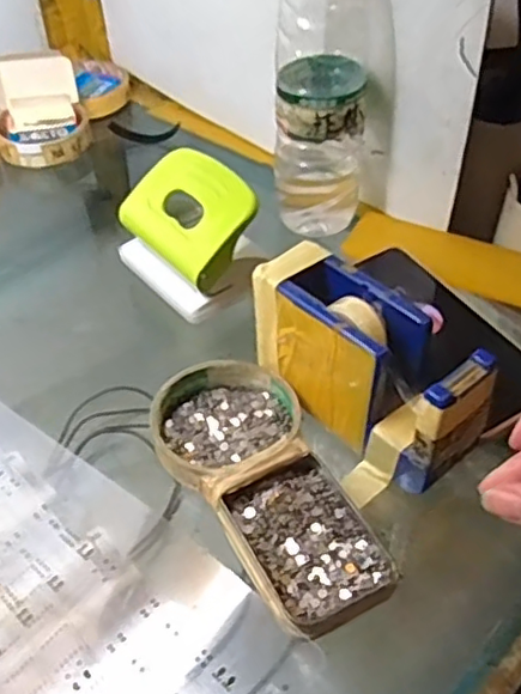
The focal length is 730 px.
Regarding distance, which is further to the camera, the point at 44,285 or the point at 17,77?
the point at 44,285

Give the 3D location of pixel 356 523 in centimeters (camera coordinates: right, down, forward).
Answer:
(5.0, 9.1, 37.2)

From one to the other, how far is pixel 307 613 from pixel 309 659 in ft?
0.59

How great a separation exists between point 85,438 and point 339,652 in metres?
0.28

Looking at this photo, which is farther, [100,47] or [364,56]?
[100,47]

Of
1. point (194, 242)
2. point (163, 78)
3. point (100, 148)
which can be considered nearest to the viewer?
point (194, 242)

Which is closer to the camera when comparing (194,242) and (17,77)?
(194,242)

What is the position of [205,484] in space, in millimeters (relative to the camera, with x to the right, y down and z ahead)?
(-29, 73, 381)

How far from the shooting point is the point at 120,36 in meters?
0.75

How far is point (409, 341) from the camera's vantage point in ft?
1.26

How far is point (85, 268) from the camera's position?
78.4 cm

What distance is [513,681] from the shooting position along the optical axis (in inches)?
12.75

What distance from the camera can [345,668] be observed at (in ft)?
1.63

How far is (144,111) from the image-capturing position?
2.464ft

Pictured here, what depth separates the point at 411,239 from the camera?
560mm

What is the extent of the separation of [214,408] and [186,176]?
6.64 inches

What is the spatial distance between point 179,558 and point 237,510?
0.654 ft

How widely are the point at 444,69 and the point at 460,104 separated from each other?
0.080 feet

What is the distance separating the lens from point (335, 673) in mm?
494

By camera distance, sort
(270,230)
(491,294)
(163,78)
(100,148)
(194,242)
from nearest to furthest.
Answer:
(194,242)
(491,294)
(270,230)
(163,78)
(100,148)

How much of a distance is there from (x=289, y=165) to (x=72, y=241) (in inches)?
12.85

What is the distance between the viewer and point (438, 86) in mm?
490

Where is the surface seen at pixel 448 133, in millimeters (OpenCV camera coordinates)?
(129, -146, 507)
